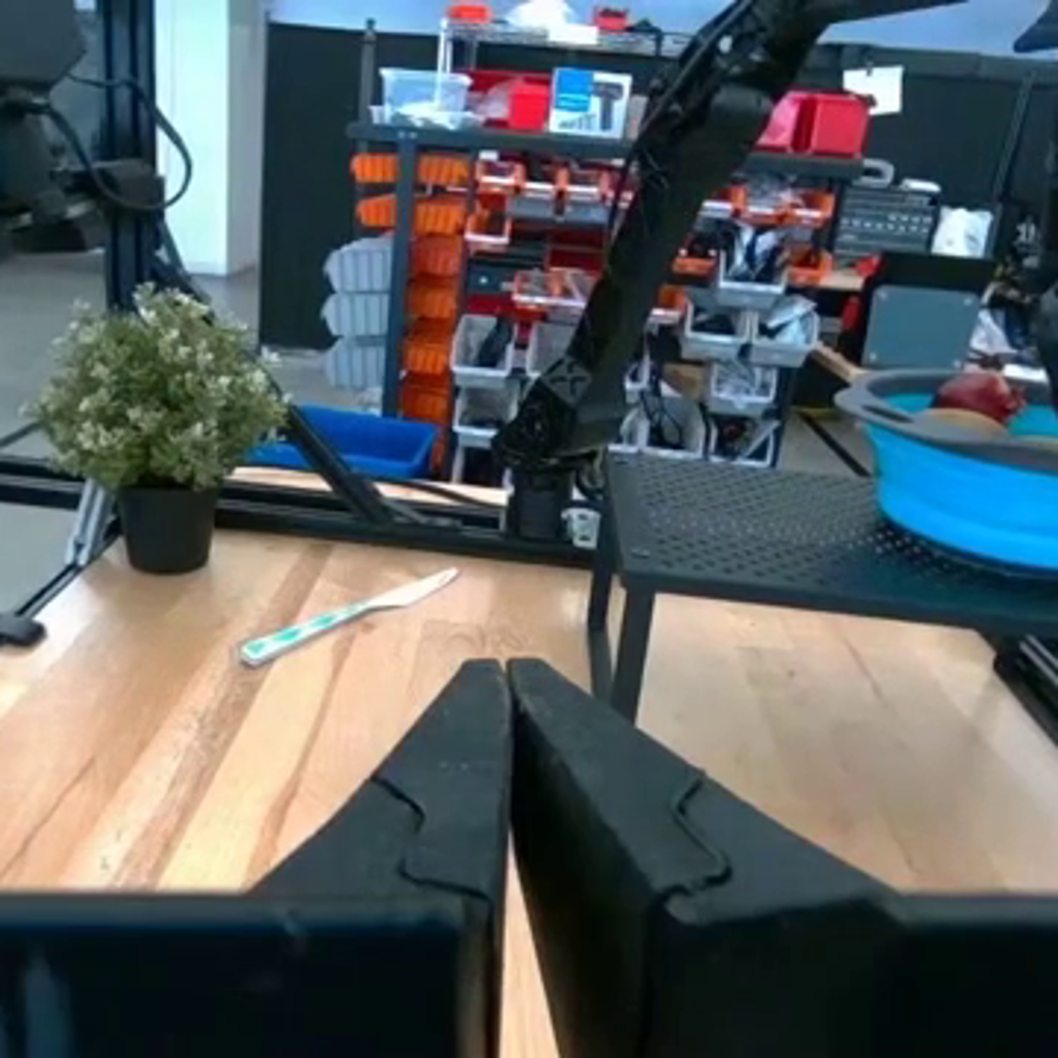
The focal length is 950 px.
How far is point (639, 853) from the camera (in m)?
0.06
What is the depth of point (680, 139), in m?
0.64
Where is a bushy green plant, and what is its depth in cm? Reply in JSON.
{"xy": [157, 407], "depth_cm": 66.7}
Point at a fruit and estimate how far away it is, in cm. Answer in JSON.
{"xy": [980, 395], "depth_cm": 58.4}
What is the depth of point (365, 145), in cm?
279.5
